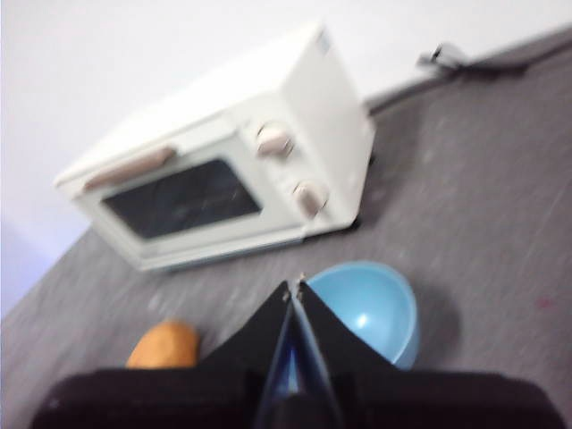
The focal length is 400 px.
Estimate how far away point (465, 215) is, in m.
0.415
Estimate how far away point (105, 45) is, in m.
0.836
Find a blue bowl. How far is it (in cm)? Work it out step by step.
Pixel: (370, 297)
Edge pixels: (338, 265), (418, 345)
Span in pixels = sqrt((418 - 338)^2 + (345 - 265)^2) = 113 px
True span: about 9.4 cm
Distance from the camera = focal length * true span / span in pixels = 400 * 9.4 / 113 = 33.3 cm
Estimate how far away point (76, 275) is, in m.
0.801
